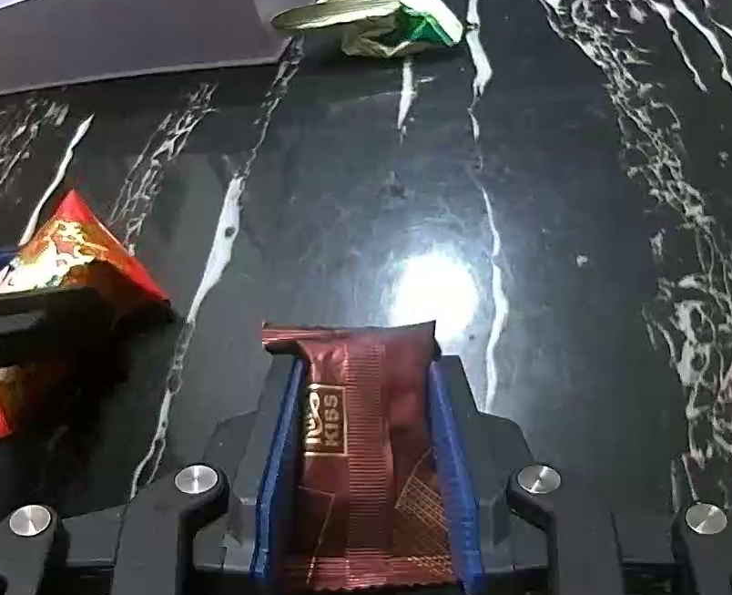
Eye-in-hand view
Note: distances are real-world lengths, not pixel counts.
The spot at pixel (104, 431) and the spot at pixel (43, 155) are 157mm apart.
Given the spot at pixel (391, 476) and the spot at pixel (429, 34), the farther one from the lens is the spot at pixel (429, 34).
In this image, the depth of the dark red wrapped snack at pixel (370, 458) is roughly 110mm.
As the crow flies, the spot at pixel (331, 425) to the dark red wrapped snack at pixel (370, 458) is 10mm.
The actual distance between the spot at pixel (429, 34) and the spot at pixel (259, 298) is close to 126mm.
